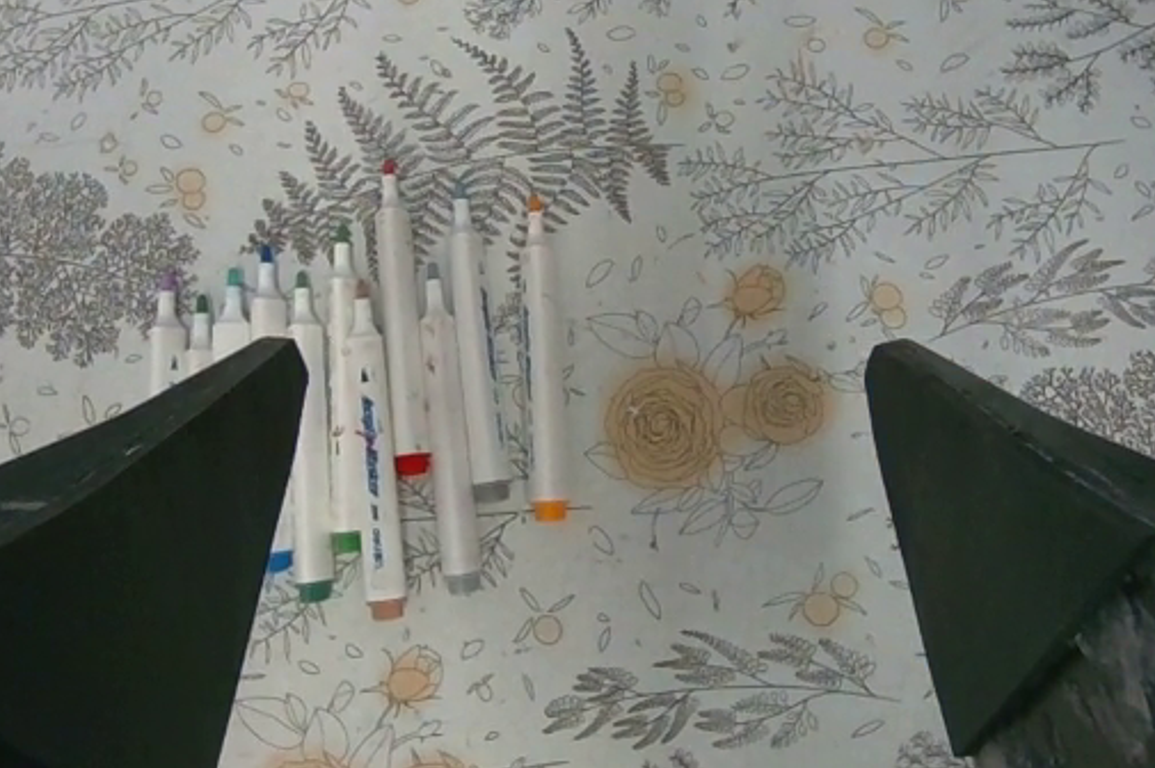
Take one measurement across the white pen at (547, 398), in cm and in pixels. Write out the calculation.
Actual size ≈ 10.9 cm
Edges: (543, 204), (551, 521)
Apparent size = √((551 - 543)² + (521 - 204)²) = 317 px
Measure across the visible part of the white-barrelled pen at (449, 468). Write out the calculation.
Actual size ≈ 11.0 cm
Edges: (427, 268), (464, 593)
Apparent size = √((464 - 427)² + (593 - 268)²) = 327 px
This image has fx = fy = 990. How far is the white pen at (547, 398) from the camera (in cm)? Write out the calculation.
Distance = focal length × actual size / apparent size = 990 × 10.9 / 317 = 34.0 cm
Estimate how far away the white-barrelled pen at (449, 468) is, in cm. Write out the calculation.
Distance = focal length × actual size / apparent size = 990 × 11.0 / 327 = 33.3 cm
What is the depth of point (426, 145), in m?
0.365
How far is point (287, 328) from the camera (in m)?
0.348
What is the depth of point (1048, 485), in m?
0.092
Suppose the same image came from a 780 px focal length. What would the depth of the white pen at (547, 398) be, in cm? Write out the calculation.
Distance = focal length × actual size / apparent size = 780 × 10.9 / 317 = 26.8 cm
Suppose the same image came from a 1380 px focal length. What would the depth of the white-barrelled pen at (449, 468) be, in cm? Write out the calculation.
Distance = focal length × actual size / apparent size = 1380 × 11.0 / 327 = 46.4 cm
